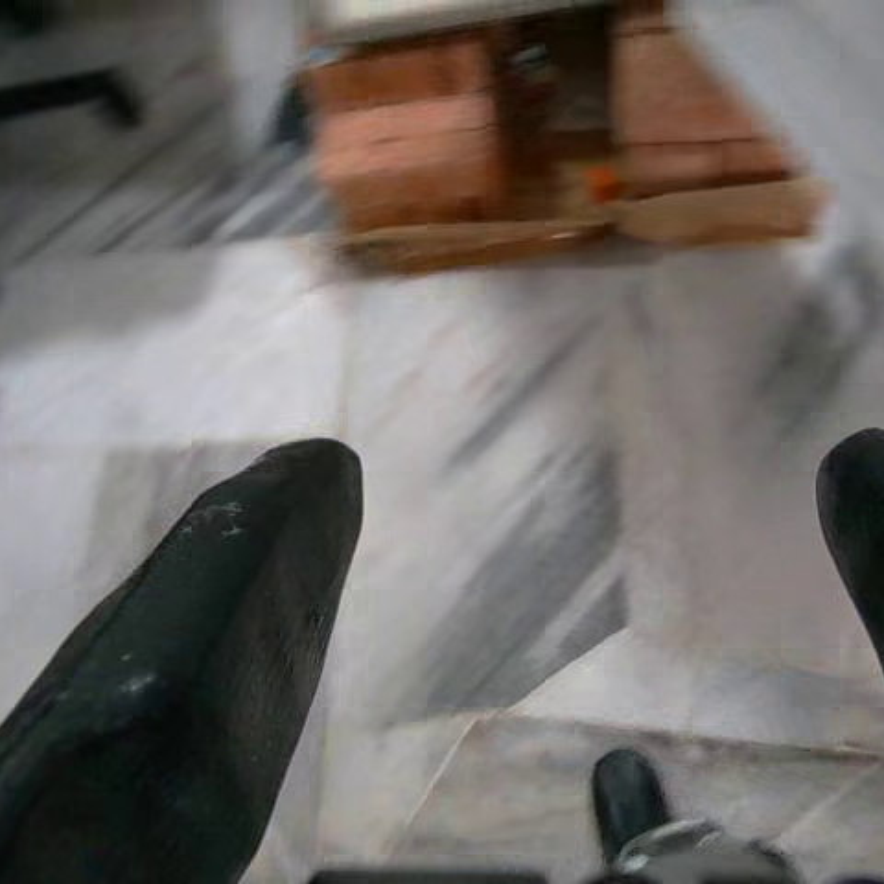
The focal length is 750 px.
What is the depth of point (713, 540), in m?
0.752
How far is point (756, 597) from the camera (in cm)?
72.1
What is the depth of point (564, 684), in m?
0.715
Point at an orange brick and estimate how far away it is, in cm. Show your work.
Position in the image: (658, 170)
Opposite edges: (623, 172), (722, 167)
Size in the image = √((722 − 623)² + (172 − 167)²) = 99 px
True size ≈ 10.8 cm
Depth = focal length × true size ÷ size in the image = 750 × 10.8 ÷ 99 = 81.8 cm
